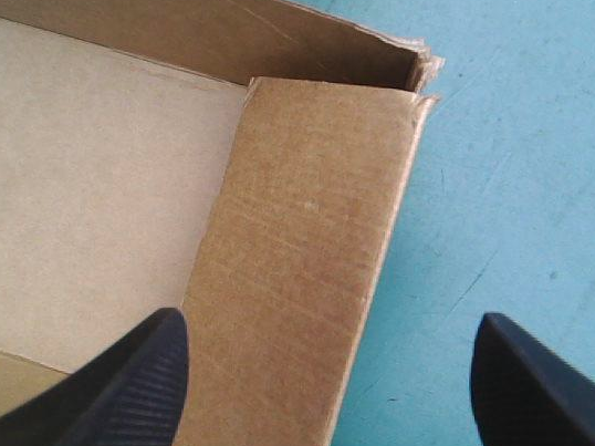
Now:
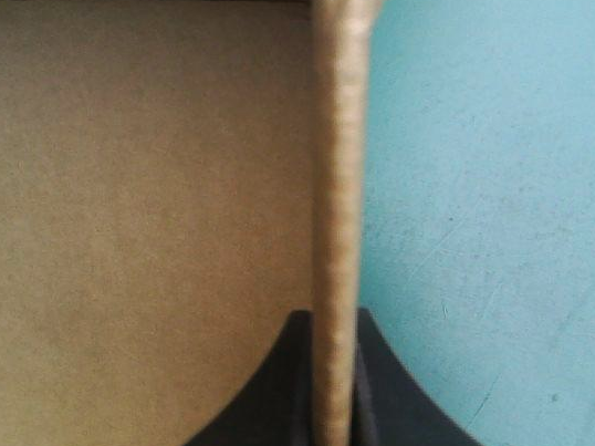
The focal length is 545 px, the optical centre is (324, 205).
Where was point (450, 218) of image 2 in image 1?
[460, 74]
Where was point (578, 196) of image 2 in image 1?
out of view
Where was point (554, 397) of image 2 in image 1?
[553, 275]
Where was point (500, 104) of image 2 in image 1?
out of view
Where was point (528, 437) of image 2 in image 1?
[520, 314]
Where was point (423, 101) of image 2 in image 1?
out of view
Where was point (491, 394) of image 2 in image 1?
[486, 271]
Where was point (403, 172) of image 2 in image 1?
[407, 12]
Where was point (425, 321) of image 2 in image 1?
[421, 192]
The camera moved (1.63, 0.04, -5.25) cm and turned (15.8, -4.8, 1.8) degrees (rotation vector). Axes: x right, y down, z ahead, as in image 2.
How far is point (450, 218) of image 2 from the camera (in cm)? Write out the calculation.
Match in image 1: (460, 74)
Lens distortion: small
With the camera's turn undone = (460, 74) rotated by (-15.8, 4.8, -1.8) degrees = (503, 221)
Disparity in x = 503 - 450 = 53 px
Pixels from centre = 503 - 324 = 179 px
Depth = (focal length · move right - pixels from centre · move ahead) / disparity = (545 · 1.63 - 179 · (-5.25)) / 53 = (888.35 - (-939.75)) / 53 = 1828.1 / 53 = 34.5 cm
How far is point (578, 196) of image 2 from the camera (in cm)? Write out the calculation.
Match in image 1: out of view, so can't triangulate
Estimated depth ≈ 34.2 cm
